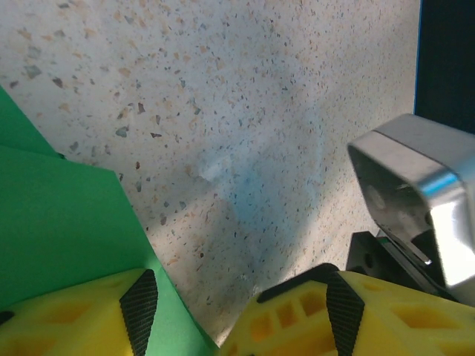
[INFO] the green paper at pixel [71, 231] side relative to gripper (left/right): left
